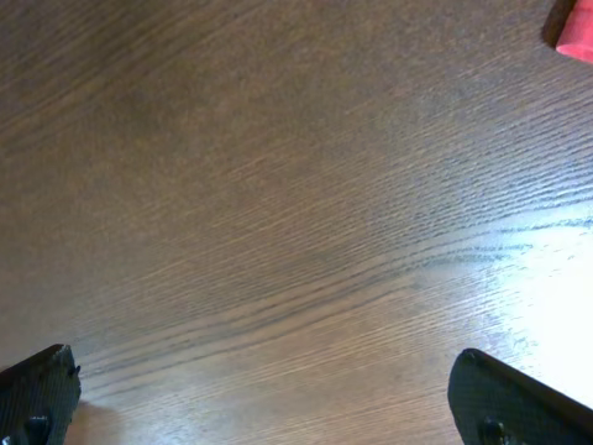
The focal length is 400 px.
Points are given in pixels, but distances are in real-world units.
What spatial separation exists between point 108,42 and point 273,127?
9.8 centimetres

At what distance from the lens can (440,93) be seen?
20.0cm

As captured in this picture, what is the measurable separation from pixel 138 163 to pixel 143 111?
0.03m

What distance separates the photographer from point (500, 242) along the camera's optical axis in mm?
222

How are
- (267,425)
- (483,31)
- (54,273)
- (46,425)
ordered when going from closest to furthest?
(46,425) → (483,31) → (54,273) → (267,425)

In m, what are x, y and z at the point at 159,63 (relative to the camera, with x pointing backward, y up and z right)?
(-0.203, 0.083, -0.071)

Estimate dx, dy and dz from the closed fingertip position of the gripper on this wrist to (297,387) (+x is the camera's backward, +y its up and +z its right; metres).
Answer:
(-0.166, -0.072, 0.008)

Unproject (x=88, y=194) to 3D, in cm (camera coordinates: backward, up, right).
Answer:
(-22.8, 1.7, -12.4)

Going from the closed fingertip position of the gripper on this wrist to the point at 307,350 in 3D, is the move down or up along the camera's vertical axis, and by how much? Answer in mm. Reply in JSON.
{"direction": "down", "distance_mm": 45}

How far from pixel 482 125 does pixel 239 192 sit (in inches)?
5.05

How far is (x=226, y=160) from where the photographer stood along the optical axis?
21.7 centimetres

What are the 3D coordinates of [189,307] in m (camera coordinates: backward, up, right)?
(-0.247, -0.053, -0.067)

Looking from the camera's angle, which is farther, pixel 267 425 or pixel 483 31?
pixel 267 425

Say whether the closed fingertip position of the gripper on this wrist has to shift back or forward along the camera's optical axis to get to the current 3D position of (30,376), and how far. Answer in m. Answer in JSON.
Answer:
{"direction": "back", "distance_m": 0.022}

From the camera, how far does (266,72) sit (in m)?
0.20

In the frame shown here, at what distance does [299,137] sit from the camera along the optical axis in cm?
21.1

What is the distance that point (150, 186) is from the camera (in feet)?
0.73

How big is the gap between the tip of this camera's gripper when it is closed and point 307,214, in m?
0.14

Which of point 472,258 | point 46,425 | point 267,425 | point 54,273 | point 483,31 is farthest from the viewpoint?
point 267,425

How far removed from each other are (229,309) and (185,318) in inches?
1.16

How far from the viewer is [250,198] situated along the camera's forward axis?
0.22 metres

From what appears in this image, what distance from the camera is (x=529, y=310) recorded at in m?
0.23

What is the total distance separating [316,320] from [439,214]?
0.09 m

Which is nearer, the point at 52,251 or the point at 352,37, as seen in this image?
the point at 352,37

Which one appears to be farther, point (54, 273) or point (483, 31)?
point (54, 273)

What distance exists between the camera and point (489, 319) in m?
0.24

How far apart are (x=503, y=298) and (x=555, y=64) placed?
121mm
